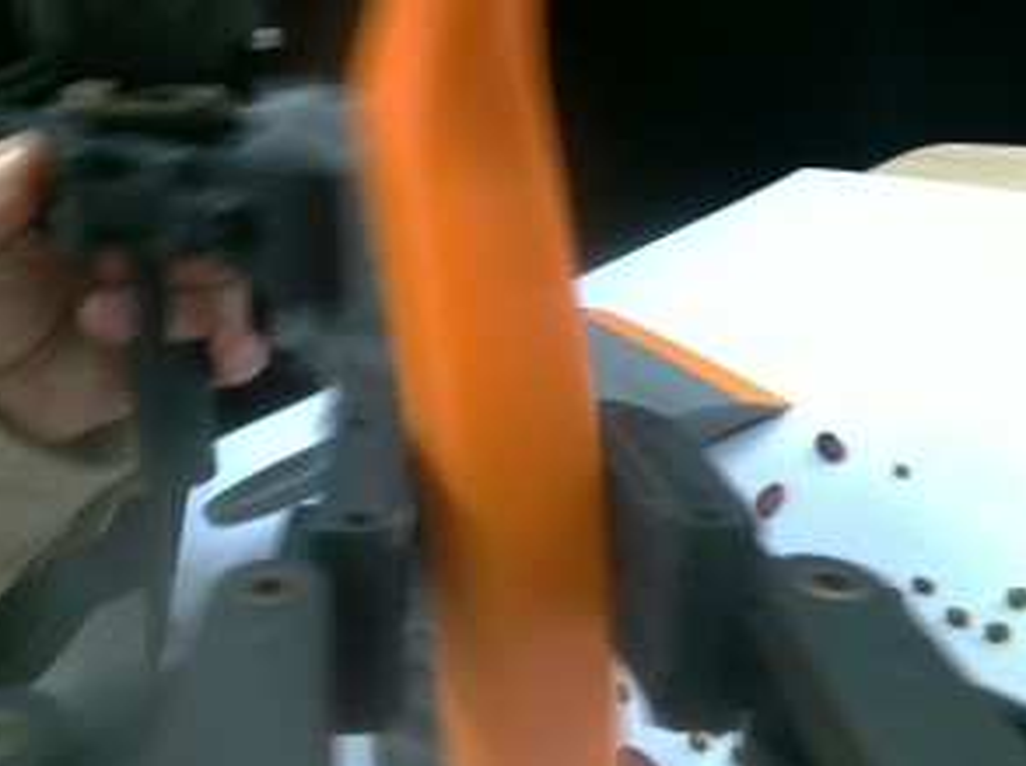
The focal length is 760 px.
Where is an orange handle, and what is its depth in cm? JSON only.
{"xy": [456, 131], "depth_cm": 8.7}
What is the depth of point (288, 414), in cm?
52.1
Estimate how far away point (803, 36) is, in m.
1.08
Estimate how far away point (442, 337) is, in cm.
8.7
